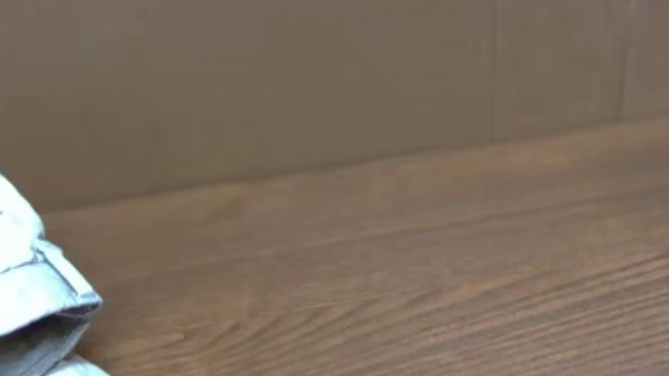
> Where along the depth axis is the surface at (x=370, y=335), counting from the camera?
36.5 cm
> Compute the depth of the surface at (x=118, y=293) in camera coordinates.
45.3 cm
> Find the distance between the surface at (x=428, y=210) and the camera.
50.9 cm
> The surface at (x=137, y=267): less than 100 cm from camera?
yes
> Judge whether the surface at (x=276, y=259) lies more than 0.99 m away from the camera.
no
